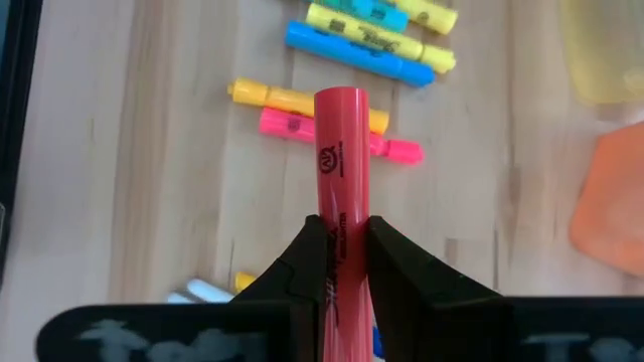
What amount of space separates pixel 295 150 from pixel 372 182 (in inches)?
2.60

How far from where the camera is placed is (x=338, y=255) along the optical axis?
95mm

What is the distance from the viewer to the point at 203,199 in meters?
0.24

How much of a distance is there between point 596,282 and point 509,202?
10.4 centimetres

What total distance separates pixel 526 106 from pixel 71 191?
1.205ft

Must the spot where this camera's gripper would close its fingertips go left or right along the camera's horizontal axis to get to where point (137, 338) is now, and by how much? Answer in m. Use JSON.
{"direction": "left", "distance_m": 0.031}

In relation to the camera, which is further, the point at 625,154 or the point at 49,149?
the point at 625,154

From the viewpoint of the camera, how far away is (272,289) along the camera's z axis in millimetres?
62

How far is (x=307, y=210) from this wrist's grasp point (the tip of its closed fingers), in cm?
14.4

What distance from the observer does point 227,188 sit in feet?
0.81

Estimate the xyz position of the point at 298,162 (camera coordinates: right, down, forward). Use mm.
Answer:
(-18, -13, 254)

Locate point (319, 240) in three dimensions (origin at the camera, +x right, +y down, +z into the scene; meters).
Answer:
(0.000, 0.016, 0.086)

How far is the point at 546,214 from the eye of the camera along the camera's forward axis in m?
0.28

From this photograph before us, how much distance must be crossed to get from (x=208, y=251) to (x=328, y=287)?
170 millimetres

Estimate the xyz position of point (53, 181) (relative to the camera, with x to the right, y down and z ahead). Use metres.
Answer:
(-0.190, 0.001, 0.230)

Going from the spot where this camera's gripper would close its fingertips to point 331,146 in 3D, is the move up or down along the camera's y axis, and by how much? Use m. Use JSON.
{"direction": "up", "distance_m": 0.028}

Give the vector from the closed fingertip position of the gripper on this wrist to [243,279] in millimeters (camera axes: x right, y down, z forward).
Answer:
(-67, 54, 128)

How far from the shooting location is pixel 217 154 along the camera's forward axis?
24.7 cm

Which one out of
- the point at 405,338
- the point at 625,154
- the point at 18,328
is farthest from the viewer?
the point at 625,154

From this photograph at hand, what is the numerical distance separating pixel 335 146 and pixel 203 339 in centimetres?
6.7

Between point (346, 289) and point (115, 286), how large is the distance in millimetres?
210

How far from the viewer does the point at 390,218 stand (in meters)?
0.26

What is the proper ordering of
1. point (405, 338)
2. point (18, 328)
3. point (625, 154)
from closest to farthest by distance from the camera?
1. point (405, 338)
2. point (18, 328)
3. point (625, 154)

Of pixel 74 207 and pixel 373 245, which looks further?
pixel 74 207

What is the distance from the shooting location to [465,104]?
27.6cm

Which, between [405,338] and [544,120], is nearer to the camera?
[405,338]

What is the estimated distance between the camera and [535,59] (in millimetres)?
287
